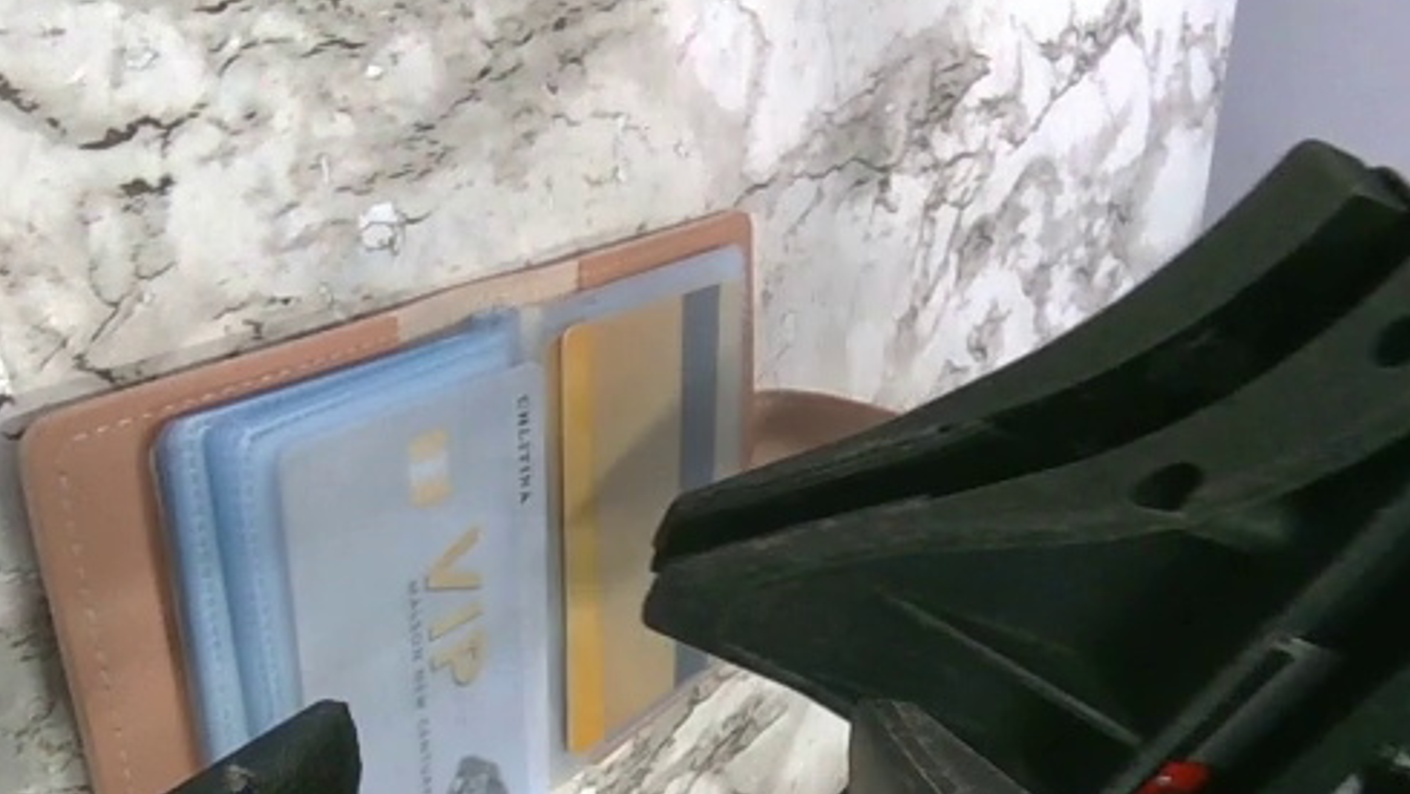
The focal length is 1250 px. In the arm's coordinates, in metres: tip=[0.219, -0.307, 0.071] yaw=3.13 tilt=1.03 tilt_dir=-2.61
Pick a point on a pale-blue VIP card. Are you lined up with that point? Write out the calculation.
Pale-blue VIP card: pixel (410, 490)
Going straight down, the gripper lands at: (317, 622)
Offset right in the picture ≈ 0.018 m
Offset up in the picture ≈ 0.014 m
Picture right, in the arm's axes = (cos(yaw), sin(yaw)) = (cos(3.13), sin(3.13)) = (-1.000, 0.012)
Picture up, in the arm's axes = (-sin(yaw), cos(yaw)) = (-0.012, -1.000)
Move = offset right * picture right + offset up * picture up = 0.018 * (-1.000, 0.012) + 0.014 * (-0.012, -1.000) = (-0.018, -0.014) m
New position = tip + move = (0.219, -0.307) + (-0.018, -0.014) = (0.201, -0.321) m
Distance to move = sqrt((-0.018)^2 + (-0.014)^2) = 0.023 m
Lined up (within 0.02 m)? 0.023 >= 0.02, so no
